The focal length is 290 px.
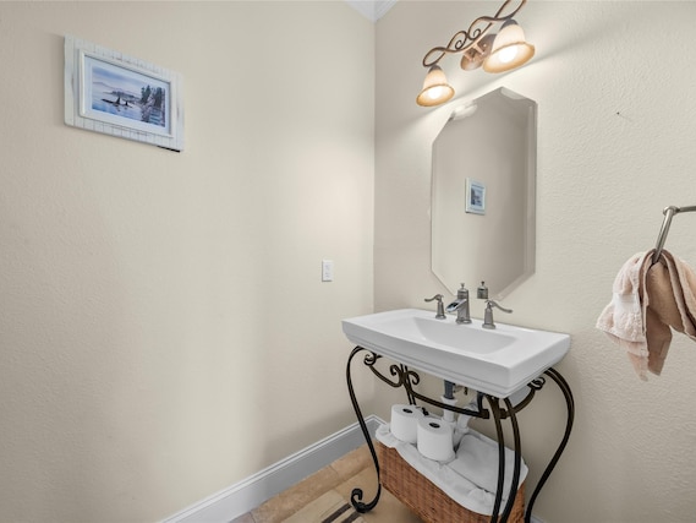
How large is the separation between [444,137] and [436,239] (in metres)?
0.47

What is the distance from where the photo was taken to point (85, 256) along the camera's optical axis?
2.98 ft

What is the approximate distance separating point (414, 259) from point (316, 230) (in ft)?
1.71

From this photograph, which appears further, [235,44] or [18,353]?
[235,44]

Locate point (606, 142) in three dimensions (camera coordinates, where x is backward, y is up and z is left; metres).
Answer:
(-0.96, 0.37, -0.81)

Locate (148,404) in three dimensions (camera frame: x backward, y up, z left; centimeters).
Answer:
(-103, -51, 72)

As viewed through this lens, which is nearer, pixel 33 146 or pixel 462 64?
pixel 33 146

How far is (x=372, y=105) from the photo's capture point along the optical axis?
5.62 ft

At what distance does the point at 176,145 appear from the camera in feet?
3.44

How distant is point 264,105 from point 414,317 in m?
1.15

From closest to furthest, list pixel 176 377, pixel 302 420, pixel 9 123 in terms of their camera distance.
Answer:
pixel 9 123 < pixel 176 377 < pixel 302 420

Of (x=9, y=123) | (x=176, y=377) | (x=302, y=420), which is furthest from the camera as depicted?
(x=302, y=420)

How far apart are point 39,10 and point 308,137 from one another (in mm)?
946

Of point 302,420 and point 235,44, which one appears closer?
point 235,44

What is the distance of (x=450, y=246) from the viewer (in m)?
1.37

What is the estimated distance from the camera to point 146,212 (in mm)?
1012

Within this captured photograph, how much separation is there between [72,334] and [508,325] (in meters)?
1.52

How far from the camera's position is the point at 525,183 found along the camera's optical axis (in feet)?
3.72

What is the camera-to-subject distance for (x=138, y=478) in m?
1.01

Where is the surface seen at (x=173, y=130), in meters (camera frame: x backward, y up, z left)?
(-1.04, 0.47, 0.63)

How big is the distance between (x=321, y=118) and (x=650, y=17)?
1.18 metres

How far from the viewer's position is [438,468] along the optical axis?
41.0 inches

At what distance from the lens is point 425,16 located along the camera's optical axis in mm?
1440
